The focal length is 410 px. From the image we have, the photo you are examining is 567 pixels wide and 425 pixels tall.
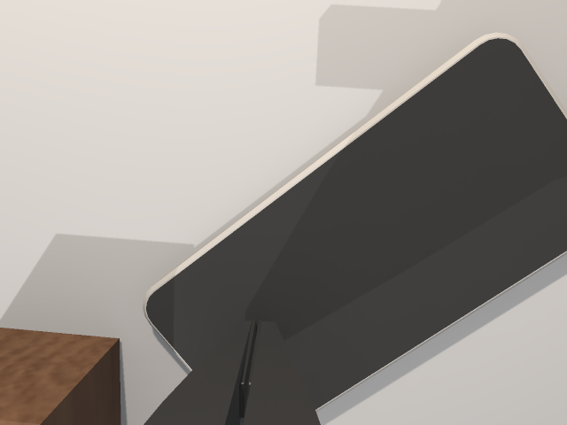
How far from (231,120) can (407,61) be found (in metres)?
0.062

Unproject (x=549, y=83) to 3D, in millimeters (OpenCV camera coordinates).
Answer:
(87, -42, 134)

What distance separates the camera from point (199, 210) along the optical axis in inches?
5.93

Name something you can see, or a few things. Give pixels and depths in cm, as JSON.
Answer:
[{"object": "phone", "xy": [390, 227], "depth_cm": 13.9}]

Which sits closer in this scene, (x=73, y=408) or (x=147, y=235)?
(x=73, y=408)

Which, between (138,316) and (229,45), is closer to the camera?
(229,45)

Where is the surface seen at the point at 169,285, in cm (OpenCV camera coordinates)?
(-4.1, 2.6, 14.8)

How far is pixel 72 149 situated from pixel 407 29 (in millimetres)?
123

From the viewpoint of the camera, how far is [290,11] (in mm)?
135

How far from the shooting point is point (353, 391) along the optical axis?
161 mm

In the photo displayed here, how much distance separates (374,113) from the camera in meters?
0.140

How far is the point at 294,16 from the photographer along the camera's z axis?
0.444 feet

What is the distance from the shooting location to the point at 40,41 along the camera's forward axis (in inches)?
5.61

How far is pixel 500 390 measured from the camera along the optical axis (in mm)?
157

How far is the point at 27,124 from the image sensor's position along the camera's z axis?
0.487 feet

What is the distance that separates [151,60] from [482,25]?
0.109 metres

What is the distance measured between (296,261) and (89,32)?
10.5 centimetres

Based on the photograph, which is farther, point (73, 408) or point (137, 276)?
point (137, 276)
